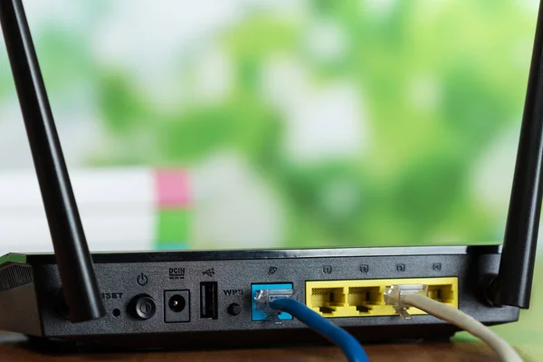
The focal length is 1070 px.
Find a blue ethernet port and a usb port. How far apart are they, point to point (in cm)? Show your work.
Blue ethernet port: pixel (271, 288), depth ≈ 41.3 cm
Usb port: pixel (208, 300), depth ≈ 41.3 cm
Offset in the image plane ≈ 2.4 cm
Depth offset = 41.3 − 41.3 = 0.0 cm
Straight-line distance = √(offset in the image plane² + depth offset²) = √(2.4² + 0.0²) = 2.4 cm
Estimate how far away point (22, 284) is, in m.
0.410
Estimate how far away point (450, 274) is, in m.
0.427
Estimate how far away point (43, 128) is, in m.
0.386
